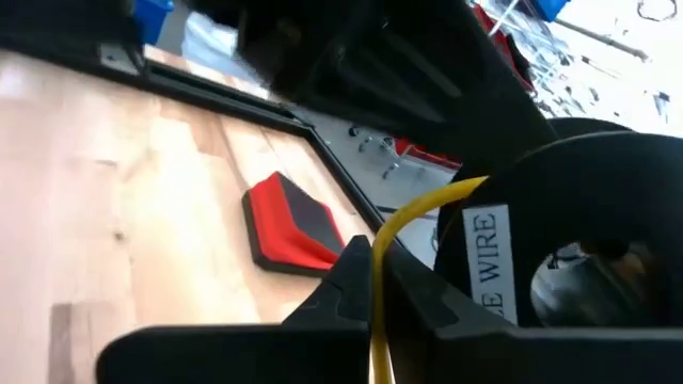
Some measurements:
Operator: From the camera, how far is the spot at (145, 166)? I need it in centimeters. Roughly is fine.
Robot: approx. 35 cm
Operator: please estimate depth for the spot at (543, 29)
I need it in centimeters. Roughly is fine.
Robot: approx. 420 cm
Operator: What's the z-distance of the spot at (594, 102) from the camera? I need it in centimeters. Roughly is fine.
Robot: approx. 430 cm
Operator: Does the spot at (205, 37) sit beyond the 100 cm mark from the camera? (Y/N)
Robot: Y
